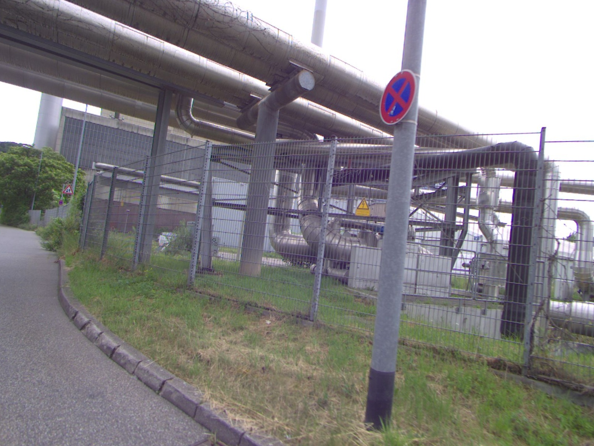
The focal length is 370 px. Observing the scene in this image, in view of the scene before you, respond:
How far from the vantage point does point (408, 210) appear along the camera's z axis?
111 inches

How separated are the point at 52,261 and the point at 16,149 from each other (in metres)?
58.2

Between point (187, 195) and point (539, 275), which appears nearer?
point (539, 275)

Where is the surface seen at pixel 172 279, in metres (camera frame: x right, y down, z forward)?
(-2.31, 1.00, 6.89)

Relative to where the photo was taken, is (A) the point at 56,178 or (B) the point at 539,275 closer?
(B) the point at 539,275

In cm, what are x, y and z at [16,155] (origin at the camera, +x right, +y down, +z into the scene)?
(-4269, -989, 5817)

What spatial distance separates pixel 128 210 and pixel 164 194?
6.64 feet

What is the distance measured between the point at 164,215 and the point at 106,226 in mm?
3689

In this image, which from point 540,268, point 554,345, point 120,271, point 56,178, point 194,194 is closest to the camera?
point 540,268

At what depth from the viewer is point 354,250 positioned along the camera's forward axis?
1000 cm

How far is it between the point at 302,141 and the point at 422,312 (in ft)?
15.0

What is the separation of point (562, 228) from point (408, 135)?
220 cm

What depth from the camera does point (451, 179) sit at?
38.7ft

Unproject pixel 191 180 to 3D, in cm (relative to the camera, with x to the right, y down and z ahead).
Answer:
(-190, -73, 675)

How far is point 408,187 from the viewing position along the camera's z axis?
9.25 ft

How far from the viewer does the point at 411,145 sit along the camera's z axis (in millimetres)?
2827

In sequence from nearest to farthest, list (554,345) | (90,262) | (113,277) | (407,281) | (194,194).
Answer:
(407,281) < (194,194) < (113,277) < (90,262) < (554,345)

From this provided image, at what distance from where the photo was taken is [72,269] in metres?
9.14

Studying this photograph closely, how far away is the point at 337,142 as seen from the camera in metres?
5.09

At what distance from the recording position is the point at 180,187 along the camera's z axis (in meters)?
7.05

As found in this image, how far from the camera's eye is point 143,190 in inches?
325

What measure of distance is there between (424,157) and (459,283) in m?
16.7

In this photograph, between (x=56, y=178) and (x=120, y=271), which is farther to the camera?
(x=56, y=178)
